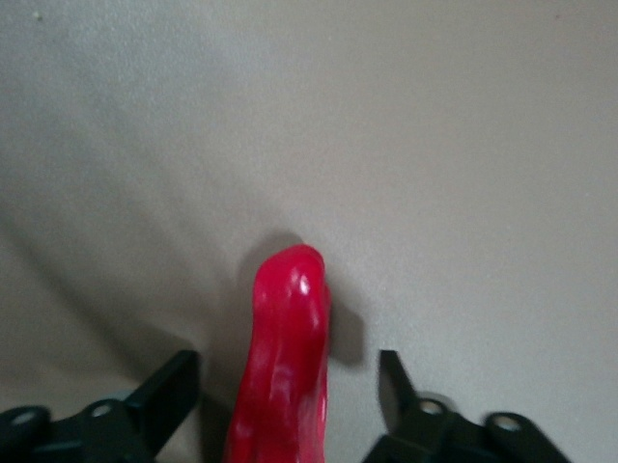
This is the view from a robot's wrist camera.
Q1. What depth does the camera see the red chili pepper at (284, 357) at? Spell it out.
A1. One hundred twenty-six millimetres

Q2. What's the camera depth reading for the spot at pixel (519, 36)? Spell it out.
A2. One hundred sixty-one millimetres

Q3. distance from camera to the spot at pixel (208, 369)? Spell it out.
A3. One hundred forty-six millimetres

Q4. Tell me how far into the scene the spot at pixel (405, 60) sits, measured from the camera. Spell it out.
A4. One hundred fifty millimetres

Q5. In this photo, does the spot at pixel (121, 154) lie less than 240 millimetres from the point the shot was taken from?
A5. Yes

